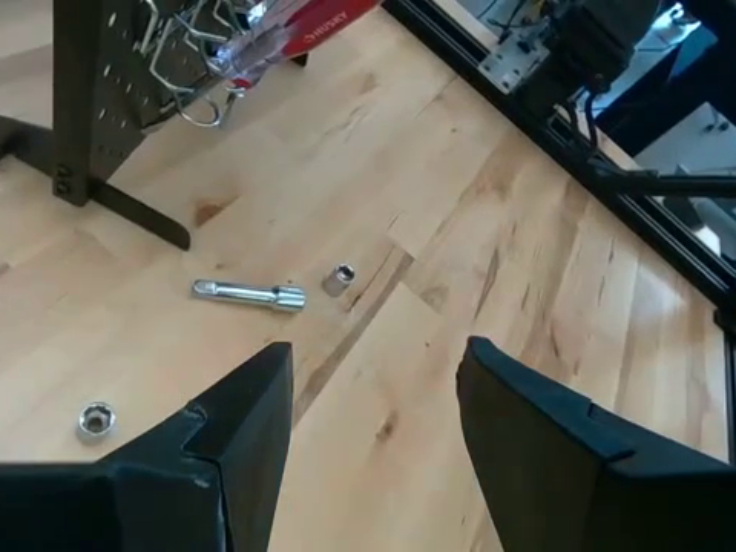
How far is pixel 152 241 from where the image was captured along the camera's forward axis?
30.2 cm

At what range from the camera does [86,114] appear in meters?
0.222

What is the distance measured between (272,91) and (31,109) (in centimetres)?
19.5

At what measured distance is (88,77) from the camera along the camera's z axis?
8.10 inches

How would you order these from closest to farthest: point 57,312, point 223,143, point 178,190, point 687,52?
point 57,312 < point 178,190 < point 223,143 < point 687,52

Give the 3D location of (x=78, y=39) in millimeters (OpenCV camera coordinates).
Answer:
(-117, -96, 191)

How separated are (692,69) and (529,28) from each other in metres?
0.493

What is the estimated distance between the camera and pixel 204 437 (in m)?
0.062

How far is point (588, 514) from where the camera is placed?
63 millimetres

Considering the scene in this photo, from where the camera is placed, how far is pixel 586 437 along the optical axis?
67 mm

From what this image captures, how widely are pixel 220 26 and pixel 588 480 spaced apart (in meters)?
0.273

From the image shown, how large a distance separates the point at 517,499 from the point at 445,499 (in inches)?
10.32

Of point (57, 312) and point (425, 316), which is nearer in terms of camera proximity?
point (57, 312)

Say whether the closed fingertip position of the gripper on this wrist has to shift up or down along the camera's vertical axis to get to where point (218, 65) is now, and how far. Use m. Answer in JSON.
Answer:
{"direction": "up", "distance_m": 0.118}

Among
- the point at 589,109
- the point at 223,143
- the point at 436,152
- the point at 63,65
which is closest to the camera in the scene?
the point at 63,65

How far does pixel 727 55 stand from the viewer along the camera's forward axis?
95.4 cm

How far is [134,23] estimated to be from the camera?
0.212 m

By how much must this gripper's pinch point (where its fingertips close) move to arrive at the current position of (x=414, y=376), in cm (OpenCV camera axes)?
(3.1, 5.1, 24.6)

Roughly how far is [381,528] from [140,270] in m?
0.207

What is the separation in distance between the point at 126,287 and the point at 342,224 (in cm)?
17.4

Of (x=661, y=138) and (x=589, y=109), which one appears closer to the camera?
(x=589, y=109)

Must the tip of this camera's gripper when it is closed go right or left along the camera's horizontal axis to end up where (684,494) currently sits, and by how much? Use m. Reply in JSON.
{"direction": "right", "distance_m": 0.029}

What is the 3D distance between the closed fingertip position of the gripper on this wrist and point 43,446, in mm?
198

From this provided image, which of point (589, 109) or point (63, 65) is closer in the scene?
point (63, 65)

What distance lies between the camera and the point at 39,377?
9.15 inches

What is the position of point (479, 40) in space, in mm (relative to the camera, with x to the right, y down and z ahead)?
(145, -310, 668)

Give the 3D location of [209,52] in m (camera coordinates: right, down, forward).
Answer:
(-0.084, -0.118, 0.256)
